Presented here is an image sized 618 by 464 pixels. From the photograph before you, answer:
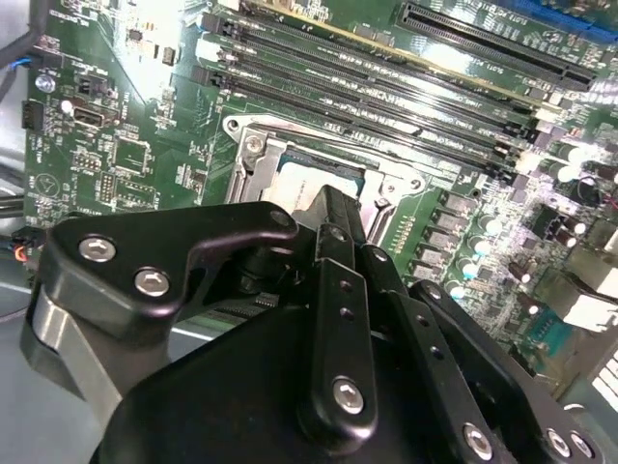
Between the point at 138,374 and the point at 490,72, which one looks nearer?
the point at 138,374

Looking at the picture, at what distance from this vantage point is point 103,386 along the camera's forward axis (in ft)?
0.213

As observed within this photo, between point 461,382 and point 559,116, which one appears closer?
point 461,382

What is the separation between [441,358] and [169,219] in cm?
7.1

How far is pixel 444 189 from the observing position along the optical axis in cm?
19.7

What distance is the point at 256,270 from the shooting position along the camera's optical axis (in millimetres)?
110

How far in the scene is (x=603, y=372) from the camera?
0.193m

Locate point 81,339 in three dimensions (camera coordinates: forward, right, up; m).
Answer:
(0.068, -0.041, -0.020)

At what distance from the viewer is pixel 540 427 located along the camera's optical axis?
8.1 centimetres

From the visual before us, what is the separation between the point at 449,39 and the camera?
0.166 meters

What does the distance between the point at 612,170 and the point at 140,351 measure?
0.220 meters

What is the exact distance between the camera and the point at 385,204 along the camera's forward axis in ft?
0.640

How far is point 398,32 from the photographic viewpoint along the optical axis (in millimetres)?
169

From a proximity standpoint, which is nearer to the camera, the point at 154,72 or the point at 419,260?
the point at 154,72

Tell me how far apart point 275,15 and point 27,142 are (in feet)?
0.453

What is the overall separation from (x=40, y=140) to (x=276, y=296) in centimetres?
15.8

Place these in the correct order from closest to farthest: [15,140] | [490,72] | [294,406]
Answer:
[294,406] < [490,72] < [15,140]

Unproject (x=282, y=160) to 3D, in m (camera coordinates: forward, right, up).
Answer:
(0.186, -0.012, 0.033)

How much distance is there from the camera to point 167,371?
0.208ft

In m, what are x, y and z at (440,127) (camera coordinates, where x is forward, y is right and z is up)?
(0.183, 0.064, 0.049)

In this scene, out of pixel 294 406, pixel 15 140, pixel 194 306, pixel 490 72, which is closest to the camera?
pixel 294 406

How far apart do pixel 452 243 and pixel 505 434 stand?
130mm
